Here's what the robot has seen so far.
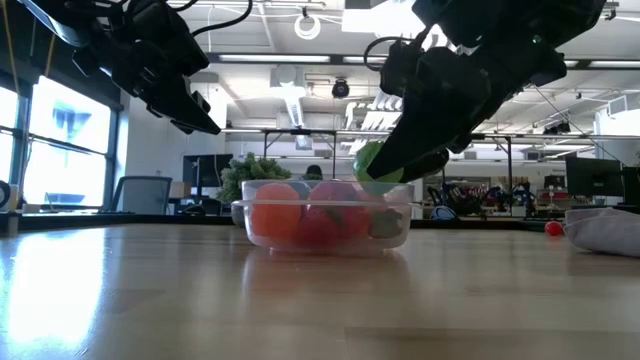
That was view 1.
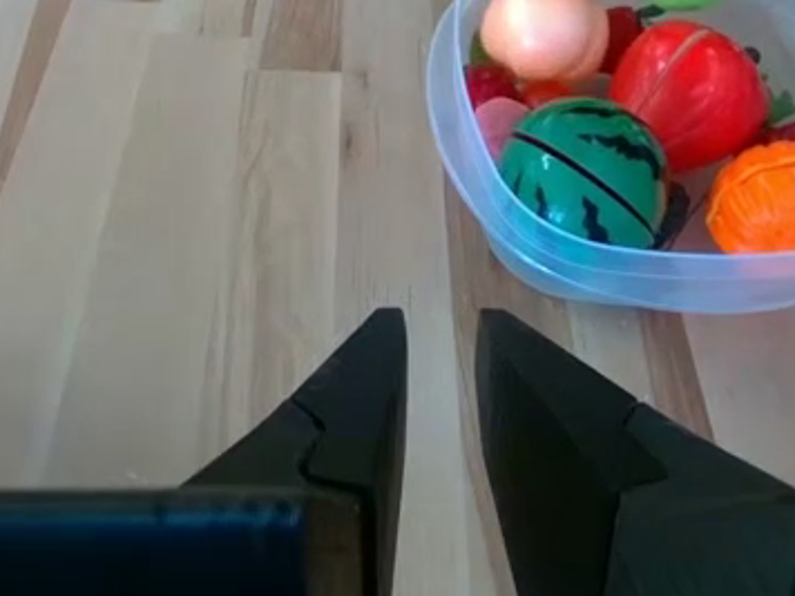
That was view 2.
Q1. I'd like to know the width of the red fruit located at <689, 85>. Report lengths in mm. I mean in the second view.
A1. 56 mm

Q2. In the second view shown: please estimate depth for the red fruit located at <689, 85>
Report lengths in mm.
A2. 256 mm

